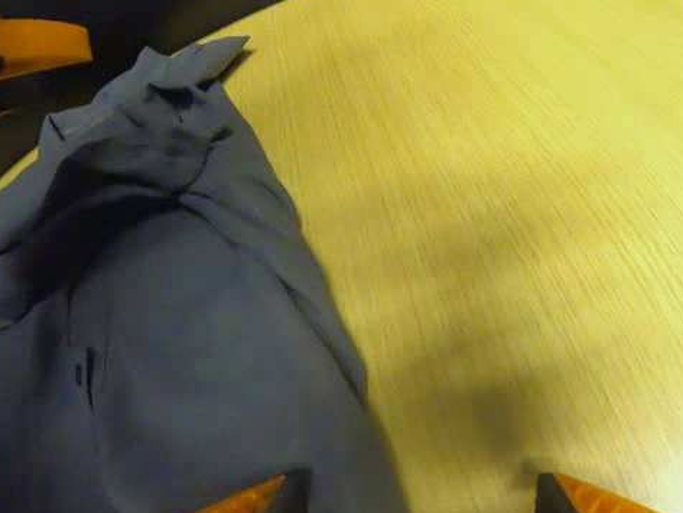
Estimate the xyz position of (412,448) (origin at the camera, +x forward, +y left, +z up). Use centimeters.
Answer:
(16.4, -2.6, -8.5)

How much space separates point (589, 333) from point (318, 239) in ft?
0.478

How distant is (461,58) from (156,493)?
1.143 ft

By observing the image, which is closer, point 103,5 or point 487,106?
point 487,106

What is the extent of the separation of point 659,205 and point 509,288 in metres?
0.085

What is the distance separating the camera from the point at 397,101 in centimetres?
28.7

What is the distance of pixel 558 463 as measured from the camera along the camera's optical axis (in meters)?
0.137

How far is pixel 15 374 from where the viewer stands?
0.970ft

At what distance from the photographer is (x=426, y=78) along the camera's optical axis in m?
0.290

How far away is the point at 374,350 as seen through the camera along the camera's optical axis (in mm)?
196

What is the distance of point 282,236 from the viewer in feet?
0.729

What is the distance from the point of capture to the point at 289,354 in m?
0.196

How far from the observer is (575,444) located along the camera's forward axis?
0.453ft

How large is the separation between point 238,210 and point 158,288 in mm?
81

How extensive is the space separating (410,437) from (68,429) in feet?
0.706

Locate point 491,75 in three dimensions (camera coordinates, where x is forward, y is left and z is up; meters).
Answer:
(0.267, -0.092, 0.134)

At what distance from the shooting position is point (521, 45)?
0.275m

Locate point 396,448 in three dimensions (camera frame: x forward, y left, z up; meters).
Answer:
(0.167, -0.020, -0.086)

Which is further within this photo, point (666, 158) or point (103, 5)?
point (103, 5)

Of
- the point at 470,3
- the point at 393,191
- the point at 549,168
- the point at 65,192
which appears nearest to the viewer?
the point at 549,168

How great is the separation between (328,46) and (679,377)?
1.257ft

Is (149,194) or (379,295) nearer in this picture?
(379,295)

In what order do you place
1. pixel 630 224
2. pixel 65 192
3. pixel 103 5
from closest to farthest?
pixel 630 224 → pixel 65 192 → pixel 103 5
